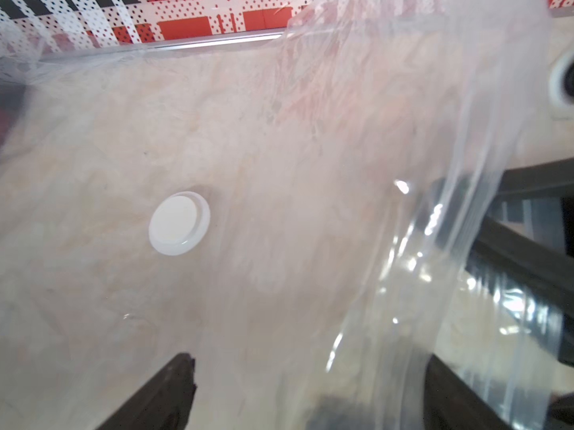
**Is the point at (340,38) or the point at (24,424) the nearer one? Use a full sentence.**
The point at (340,38) and the point at (24,424) differ in depth, and the closer of them is the point at (24,424).

**Depth comparison between the point at (115,29) and the point at (339,232): which is farther? Use a full sentence.**
Ranking the point at (115,29) and the point at (339,232) by depth, the farther comes out as the point at (115,29).

**The point at (340,38) from the point at (75,175), distance in inches? Use a full sentence.**
The point at (340,38) and the point at (75,175) sit about 13 inches from each other.

